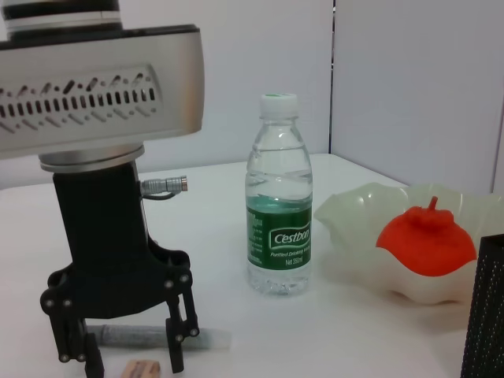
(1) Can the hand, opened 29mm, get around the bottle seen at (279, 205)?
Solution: No
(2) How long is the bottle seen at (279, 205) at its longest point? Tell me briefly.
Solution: End to end, the bottle seen at (279, 205) spans about 176mm.
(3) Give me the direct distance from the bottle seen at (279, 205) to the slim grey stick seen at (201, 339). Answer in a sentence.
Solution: The Euclidean distance from the bottle seen at (279, 205) to the slim grey stick seen at (201, 339) measures 124mm.
